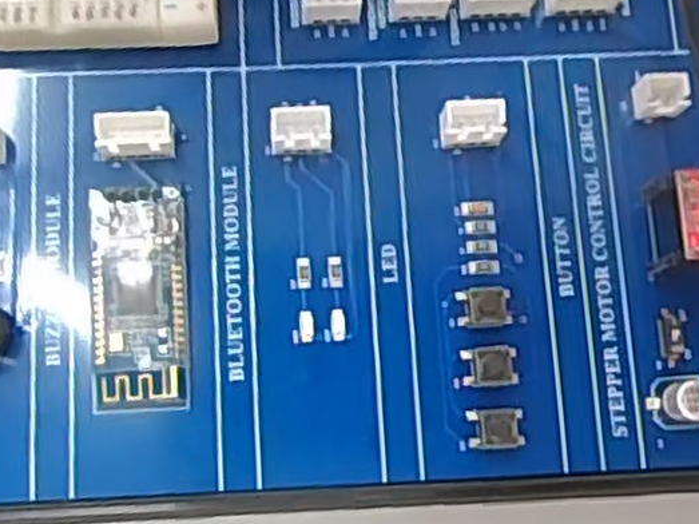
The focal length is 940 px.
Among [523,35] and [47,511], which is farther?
[523,35]

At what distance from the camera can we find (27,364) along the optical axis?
6.25 inches

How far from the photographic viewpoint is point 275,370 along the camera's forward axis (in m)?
0.161

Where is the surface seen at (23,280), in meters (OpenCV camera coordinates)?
(-0.056, 0.003, 0.161)

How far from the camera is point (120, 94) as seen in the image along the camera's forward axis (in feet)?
0.557

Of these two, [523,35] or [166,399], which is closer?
[166,399]

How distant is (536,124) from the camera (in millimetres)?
174

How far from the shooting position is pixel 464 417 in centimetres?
16.1

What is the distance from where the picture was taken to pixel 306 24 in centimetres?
17.4

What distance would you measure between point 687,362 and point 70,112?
4.62 inches

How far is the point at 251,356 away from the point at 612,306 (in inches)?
2.52

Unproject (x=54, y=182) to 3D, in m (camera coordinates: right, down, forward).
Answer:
(-0.052, -0.014, 0.165)

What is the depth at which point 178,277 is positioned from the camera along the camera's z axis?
0.528ft

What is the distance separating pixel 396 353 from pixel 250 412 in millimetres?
27

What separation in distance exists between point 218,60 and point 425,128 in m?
0.040

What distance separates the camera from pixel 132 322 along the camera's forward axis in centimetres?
15.7

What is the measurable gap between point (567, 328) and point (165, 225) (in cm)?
7.2

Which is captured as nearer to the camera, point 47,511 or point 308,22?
point 47,511

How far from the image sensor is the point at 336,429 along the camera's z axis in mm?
160

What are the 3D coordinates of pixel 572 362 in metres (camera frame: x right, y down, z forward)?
(0.039, 0.018, 0.166)

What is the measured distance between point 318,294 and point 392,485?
35mm
